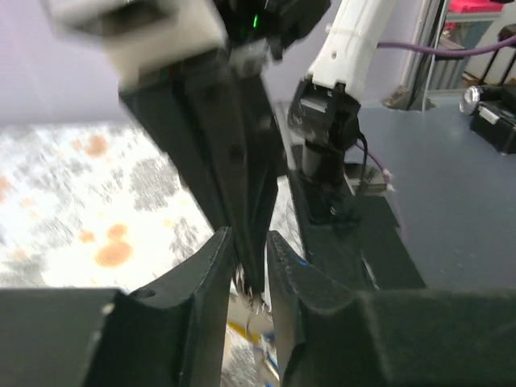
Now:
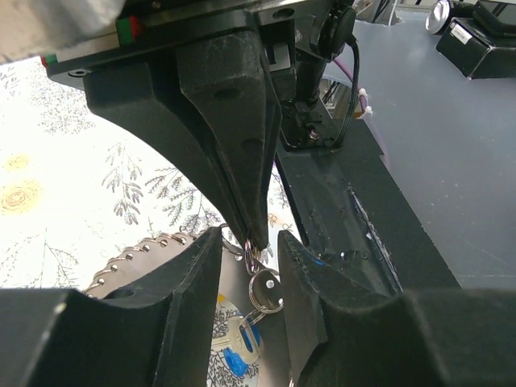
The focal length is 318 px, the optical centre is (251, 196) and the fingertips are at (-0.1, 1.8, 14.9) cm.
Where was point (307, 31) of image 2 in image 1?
[319, 132]
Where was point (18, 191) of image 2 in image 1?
[114, 252]
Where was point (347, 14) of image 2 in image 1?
[348, 120]
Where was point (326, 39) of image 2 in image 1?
[336, 136]
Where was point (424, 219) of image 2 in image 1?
[430, 283]
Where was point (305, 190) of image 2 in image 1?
[323, 257]
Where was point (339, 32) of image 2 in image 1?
[345, 131]
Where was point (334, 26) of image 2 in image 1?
[340, 127]
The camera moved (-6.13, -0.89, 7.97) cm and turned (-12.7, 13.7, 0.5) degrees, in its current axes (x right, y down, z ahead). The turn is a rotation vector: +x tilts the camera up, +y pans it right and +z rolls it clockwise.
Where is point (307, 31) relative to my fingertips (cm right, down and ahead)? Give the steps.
Match in image 1: (319, 132)
Lens distortion: small
Without the rotation = (319, 132) rotated by (12.7, -13.7, -0.5) degrees = (243, 56)
Parallax in x = 243 - 307 = -64 px
Pixels from centre = 243 - 251 = -8 px
Depth = (focal length * move right - pixels from centre * move ahead) / parallax = (318 * (-6.13) - (-8) * 7.97) / (-64) = (-1949.34 - (-63.76)) / (-64) = -1885.58 / (-64) = 29.5 cm
Right of the camera: about 5.3 cm
Down from the camera: about -15.5 cm
From the fingertips = (right, down, depth) - fingertips = (5.3, -15.5, 29.5) - (-0.1, 1.8, 14.9) = (5.4, -17.3, 14.6) cm
Between the fingers? no
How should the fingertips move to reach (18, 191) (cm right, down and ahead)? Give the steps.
Match in image 1: (114, 252)
Lens distortion: small
Without the rotation = (114, 252) rotated by (12.7, -13.7, -0.5) degrees = (15, 185)
Parallax in y = 185 - 191 = -6 px, too small to triangulate
Estimated depth: about 26.9 cm
Right of the camera: about -20.1 cm
Down from the camera: about -0.4 cm
From the fingertips = (right, down, depth) - fingertips = (-20.1, -0.4, 26.9) - (-0.1, 1.8, 14.9) = (-20.0, -2.2, 12.0) cm
Between the fingers? no
